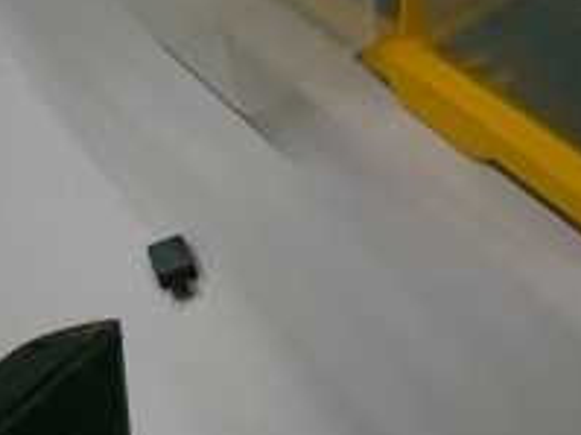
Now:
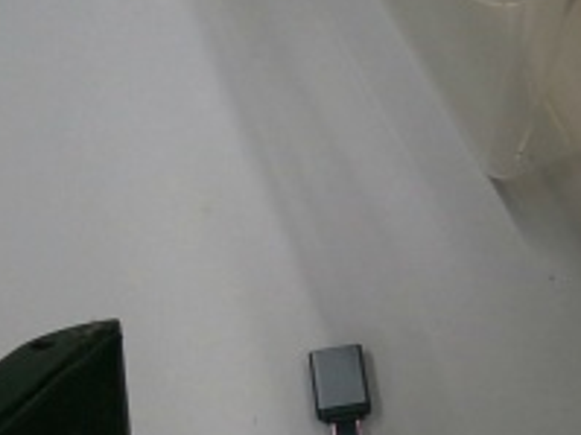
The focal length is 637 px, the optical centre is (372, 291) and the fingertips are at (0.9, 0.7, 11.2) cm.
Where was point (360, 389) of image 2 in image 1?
[185, 260]
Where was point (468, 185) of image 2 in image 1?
[237, 132]
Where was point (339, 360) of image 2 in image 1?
[167, 247]
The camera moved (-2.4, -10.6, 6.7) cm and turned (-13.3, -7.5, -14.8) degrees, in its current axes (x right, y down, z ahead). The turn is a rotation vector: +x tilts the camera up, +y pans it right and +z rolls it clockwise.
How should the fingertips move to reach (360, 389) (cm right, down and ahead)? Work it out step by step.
Match in image 1: (185, 260)
Lens distortion: small
Without the rotation = (185, 260) rotated by (13.3, 7.5, 14.8) degrees = (299, 74)
Disparity in y = 74 - 389 = -315 px
Pixels from centre = 74 - 291 = -217 px
Depth = (focal length × move down - pixels from centre × move ahead) / disparity = (637 × (-10.6) - (-217) × 6.7) / (-315) = (-6752.2 - (-1453.9)) / (-315) = -5298.3 / (-315) = 16.8 cm
Right of the camera = (x - centre x) × depth / focal length = (360 - 372) × 16.8 / 637 = -0.3 cm
Down from the camera = (y - centre y) × depth / focal length = (389 - 291) × 16.8 / 637 = 2.6 cm
Offset = (right, down, depth) - fingertips = (-0.3, 2.6, 16.8) - (0.9, 0.7, 11.2) = (-1.2, 1.9, 5.6) cm
Between the fingers? no
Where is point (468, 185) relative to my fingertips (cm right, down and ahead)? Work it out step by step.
Match in image 1: (237, 132)
Lens distortion: small
Without the rotation = (237, 132) rotated by (13.3, 7.5, 14.8) degrees = (381, -54)
Disparity in y = -54 - 185 = -239 px
Pixels from centre = -54 - 291 = -345 px
Depth = (focal length × move down - pixels from centre × move ahead) / disparity = (637 × (-10.6) - (-345) × 6.7) / (-239) = (-6752.2 - (-2311.5)) / (-239) = -4440.7 / (-239) = 18.6 cm
Right of the camera = (x - centre x) × depth / focal length = (468 - 372) × 18.6 / 637 = 2.8 cm
Down from the camera = (y - centre y) × depth / focal length = (185 - 291) × 18.6 / 637 = -3.1 cm
Offset = (right, down, depth) - fingertips = (2.8, -3.1, 18.6) - (0.9, 0.7, 11.2) = (1.9, -3.8, 7.4) cm
Between the fingers? no
